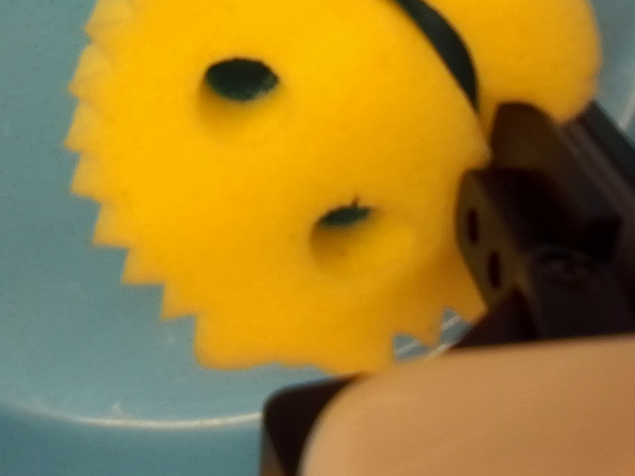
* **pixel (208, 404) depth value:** 23.0 centimeters
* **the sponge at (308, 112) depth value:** 15.2 centimeters
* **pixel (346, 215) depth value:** 17.6 centimeters
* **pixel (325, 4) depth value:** 14.2 centimeters
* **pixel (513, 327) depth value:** 11.3 centimeters
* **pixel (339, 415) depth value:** 7.8 centimeters
